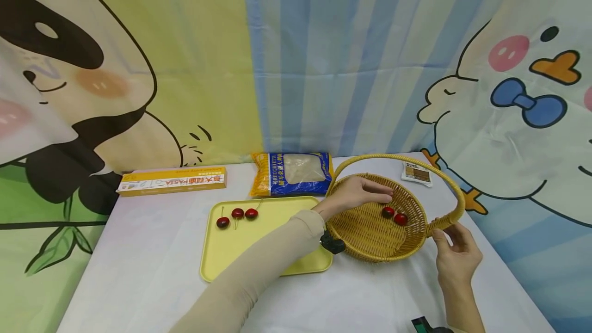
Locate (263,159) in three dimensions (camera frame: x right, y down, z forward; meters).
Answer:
(-0.107, -0.026, 0.671)

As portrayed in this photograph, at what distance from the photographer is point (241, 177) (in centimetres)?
67.7

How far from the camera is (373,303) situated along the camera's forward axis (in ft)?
1.546

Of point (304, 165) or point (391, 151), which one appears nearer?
point (304, 165)

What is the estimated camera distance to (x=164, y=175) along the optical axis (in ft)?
2.047

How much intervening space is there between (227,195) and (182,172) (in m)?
0.152

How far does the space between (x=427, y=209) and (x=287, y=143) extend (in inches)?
20.08

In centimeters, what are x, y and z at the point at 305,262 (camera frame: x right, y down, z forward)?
(1.7, 25.0, 51.3)

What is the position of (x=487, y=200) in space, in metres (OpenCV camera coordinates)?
(0.550, 0.108, 0.629)

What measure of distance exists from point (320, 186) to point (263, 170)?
6.86 inches

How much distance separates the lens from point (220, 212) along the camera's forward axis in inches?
23.18

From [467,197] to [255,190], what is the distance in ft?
2.099

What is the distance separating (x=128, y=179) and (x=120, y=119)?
193 millimetres

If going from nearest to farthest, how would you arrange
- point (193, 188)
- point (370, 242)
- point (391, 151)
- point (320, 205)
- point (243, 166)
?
point (320, 205), point (370, 242), point (193, 188), point (243, 166), point (391, 151)

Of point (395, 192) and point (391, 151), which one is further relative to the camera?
point (391, 151)

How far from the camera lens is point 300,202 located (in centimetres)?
60.5

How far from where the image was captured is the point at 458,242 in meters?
0.458

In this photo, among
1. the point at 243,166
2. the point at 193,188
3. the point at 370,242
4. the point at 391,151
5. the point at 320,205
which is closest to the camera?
the point at 320,205

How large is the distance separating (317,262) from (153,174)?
1.719ft

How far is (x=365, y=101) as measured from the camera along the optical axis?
0.605 metres

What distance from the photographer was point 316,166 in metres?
0.667

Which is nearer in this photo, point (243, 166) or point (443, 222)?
point (443, 222)

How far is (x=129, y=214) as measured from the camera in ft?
1.895
